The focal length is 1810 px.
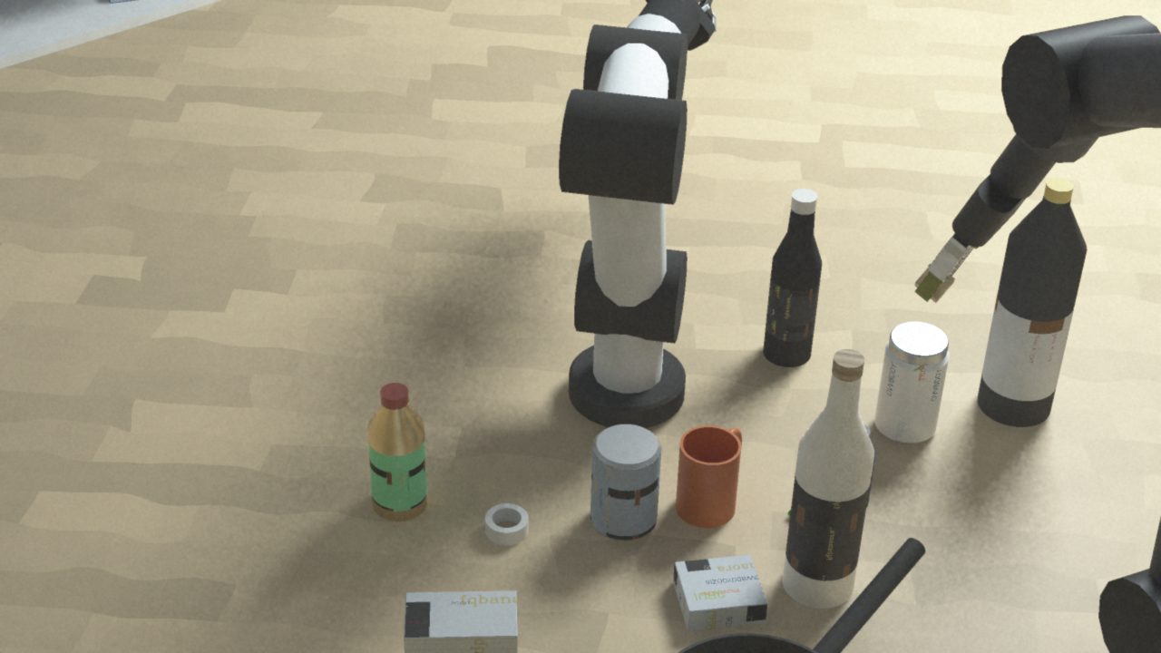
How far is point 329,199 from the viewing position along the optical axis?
251.8 cm

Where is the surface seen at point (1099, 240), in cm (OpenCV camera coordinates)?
(71.0, -11.7, 247.8)

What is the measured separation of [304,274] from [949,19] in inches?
49.02

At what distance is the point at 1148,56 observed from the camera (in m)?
1.499

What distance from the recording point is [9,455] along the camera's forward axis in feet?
6.780

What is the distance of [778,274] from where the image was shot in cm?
216.4

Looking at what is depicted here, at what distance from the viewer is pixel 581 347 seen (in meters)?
2.256

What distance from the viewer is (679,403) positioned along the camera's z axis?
84.57 inches

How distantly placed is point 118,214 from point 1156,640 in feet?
4.940

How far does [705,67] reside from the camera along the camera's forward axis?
112.37 inches

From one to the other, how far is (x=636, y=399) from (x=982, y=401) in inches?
16.47

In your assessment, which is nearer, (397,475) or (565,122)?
(565,122)

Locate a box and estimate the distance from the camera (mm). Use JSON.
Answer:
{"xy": [719, 592], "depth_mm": 1873}

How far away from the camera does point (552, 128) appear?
105.93 inches

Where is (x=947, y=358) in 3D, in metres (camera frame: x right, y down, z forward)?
(0.419, 0.037, 2.067)

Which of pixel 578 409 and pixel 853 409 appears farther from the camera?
pixel 578 409

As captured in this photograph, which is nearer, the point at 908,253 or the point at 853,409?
the point at 853,409

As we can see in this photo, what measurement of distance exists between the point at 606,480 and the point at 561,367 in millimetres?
319
